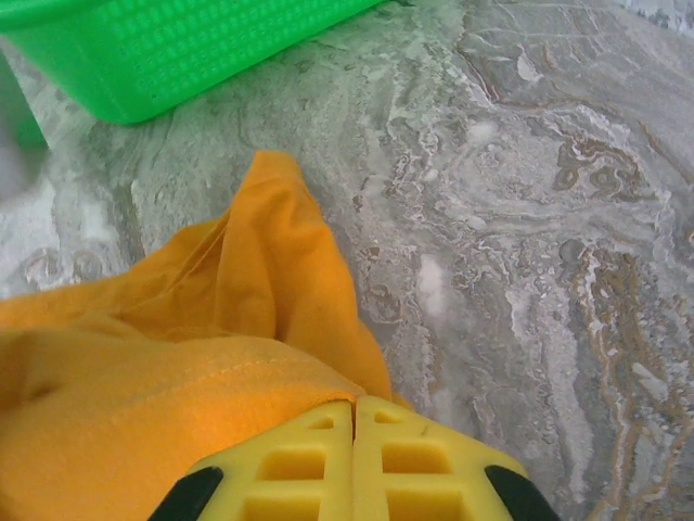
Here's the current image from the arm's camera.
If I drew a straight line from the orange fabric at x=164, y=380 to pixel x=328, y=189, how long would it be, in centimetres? Somewhere around 14.9 centimetres.
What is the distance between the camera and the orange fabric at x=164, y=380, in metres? I'd say 0.120 metres.
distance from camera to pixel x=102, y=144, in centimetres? The depth is 28.4 centimetres.
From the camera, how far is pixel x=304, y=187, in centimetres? The camera is 21.7 centimetres from pixel x=304, y=187.
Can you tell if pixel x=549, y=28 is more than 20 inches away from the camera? No.
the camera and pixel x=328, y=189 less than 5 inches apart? No.
